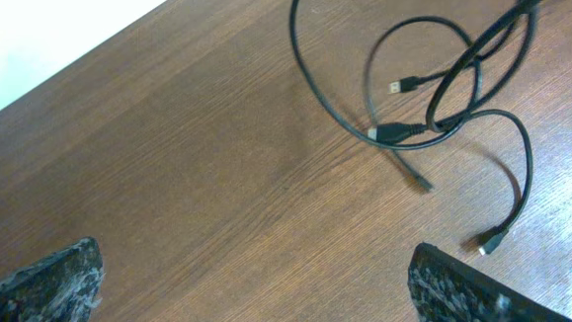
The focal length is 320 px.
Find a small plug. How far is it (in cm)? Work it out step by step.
Pixel: (389, 133)
Opposite edges: (367, 133), (422, 133)
Size in the image = 422 - 367 = 55 px
Real size: about 6.8 cm
Depth = focal length * real size / size in the image = 320 * 6.8 / 55 = 39.6 cm
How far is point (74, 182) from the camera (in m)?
0.473
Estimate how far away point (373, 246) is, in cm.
38.1
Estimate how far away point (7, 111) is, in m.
0.538
